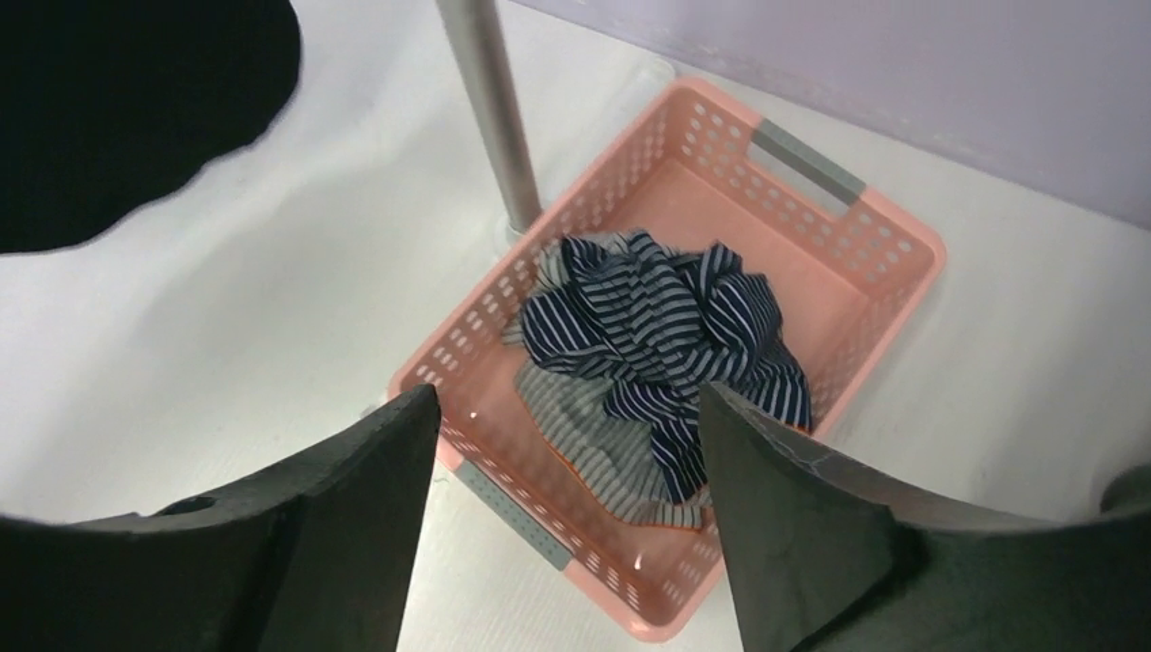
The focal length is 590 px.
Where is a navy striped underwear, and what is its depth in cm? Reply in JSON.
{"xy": [649, 318], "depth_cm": 31.6}
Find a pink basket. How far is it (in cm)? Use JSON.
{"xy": [677, 182], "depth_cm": 46.4}
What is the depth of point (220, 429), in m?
0.42
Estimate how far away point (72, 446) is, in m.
0.42
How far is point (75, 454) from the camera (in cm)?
41.8
